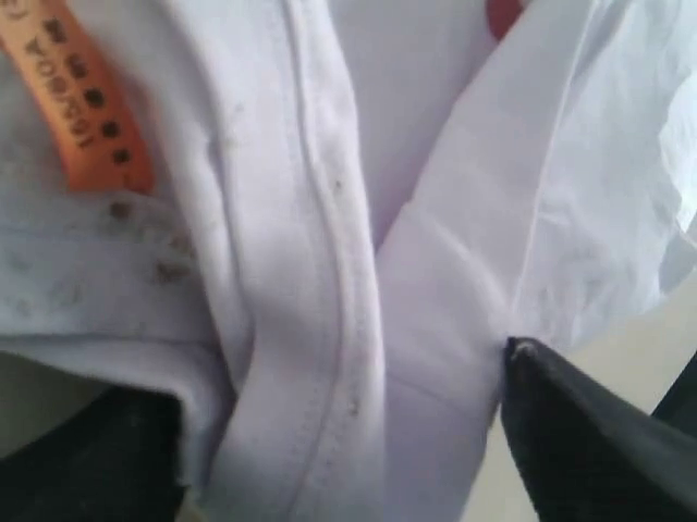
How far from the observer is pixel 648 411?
423 millimetres

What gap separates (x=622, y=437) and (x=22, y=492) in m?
0.08

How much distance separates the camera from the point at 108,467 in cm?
7.7

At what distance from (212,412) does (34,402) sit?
0.04 meters

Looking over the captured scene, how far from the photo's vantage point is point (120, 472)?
0.08 m

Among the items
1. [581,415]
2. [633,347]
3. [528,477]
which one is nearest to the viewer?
[581,415]

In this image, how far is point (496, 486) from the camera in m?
0.21

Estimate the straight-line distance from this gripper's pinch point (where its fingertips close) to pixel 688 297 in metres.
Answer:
0.43

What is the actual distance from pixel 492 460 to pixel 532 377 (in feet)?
0.41

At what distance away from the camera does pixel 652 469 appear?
68 mm

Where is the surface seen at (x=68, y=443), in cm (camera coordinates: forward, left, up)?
(7.8, 4.0, -3.0)

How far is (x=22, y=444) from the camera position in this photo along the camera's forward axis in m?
0.10

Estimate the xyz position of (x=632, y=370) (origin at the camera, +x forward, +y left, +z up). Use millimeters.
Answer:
(373, -197, -92)

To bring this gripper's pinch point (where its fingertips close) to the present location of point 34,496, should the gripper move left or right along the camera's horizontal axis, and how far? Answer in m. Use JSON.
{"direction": "left", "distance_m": 0.038}

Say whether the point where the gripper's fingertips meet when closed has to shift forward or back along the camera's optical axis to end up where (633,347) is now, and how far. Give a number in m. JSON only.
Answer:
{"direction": "forward", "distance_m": 0.246}

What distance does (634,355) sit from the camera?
1.216 feet

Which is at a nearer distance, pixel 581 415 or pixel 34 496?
pixel 34 496

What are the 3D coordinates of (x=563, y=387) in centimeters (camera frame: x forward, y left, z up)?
(9.2, -3.7, -2.6)

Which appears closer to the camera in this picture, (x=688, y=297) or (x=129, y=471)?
(x=129, y=471)

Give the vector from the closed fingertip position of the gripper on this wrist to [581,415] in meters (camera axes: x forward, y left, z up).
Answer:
(-0.035, -0.035, 0.004)

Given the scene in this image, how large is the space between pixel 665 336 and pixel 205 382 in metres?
0.43

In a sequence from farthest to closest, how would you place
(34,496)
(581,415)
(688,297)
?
1. (688,297)
2. (581,415)
3. (34,496)

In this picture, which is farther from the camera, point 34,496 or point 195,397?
point 195,397

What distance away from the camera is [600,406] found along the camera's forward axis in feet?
0.28

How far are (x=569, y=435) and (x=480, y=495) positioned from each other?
5.41 inches

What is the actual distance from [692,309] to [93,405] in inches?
19.80

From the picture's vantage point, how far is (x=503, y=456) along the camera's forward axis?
21.4 cm
